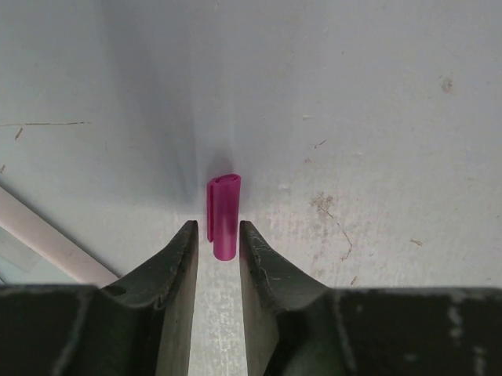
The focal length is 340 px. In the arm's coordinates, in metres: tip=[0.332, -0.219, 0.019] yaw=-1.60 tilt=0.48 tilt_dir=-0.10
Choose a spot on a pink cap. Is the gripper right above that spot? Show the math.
Pink cap: at (224, 184)
Spot straight below the gripper: (217, 223)
Offset right in the image ≈ 0.003 m
Offset up in the image ≈ 0.019 m
Image right, in the arm's axes = (cos(yaw), sin(yaw)) = (cos(-1.60), sin(-1.60)) = (-0.029, -1.000)
Image up, in the arm's axes = (-sin(yaw), cos(yaw)) = (1.000, -0.029)
Move = offset right × image right + offset up × image up = 0.003 × (-0.029, -1.000) + 0.019 × (1.000, -0.029) = (0.019, -0.004) m
Goal = tip + move = (0.332, -0.219) + (0.019, -0.004) = (0.351, -0.223) m
Length of the move = √(0.019² + (-0.004)²) = 0.019 m
Lined up (within 0.02 m)? 0.019 < 0.02, so yes
